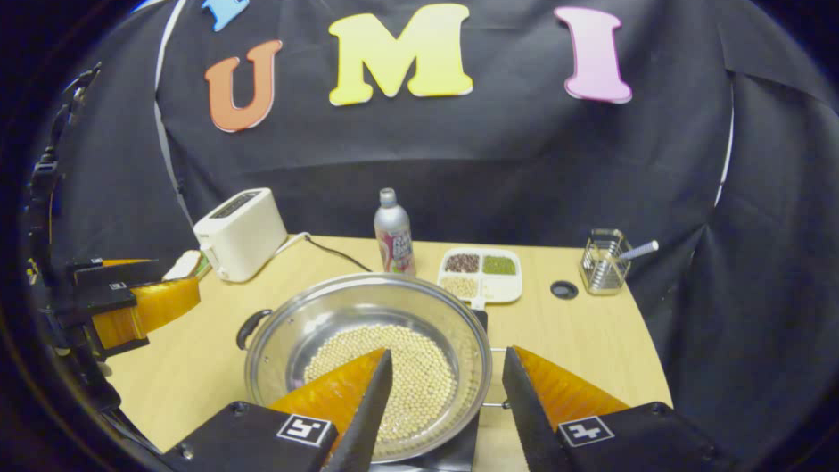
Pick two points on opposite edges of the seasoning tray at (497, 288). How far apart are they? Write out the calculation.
Real size ≈ 16.0 cm
Opposite edges: (438, 278), (522, 278)
Apparent size = 522 - 438 = 84 px
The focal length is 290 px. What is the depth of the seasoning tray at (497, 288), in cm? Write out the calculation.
Depth = focal length · real size / apparent size = 290 · 16.0 / 84 = 55.2 cm
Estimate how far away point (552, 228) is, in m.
0.696
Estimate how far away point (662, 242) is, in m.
0.654
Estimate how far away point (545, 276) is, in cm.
54.2
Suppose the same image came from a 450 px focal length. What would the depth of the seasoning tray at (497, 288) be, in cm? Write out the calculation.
Depth = focal length · real size / apparent size = 450 · 16.0 / 84 = 85.7 cm
